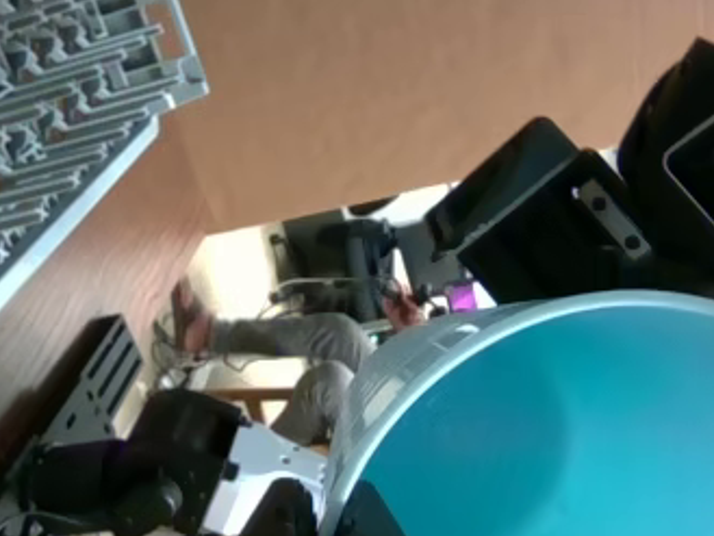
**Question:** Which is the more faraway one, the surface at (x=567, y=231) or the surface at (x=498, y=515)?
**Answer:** surface at (x=567, y=231)

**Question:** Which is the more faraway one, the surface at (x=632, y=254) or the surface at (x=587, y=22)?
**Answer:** surface at (x=587, y=22)

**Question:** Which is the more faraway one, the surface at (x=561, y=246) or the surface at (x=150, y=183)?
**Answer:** surface at (x=150, y=183)

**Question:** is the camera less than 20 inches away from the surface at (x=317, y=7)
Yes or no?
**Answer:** No.

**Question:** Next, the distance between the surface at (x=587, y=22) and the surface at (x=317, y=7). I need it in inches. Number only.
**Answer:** 12.5

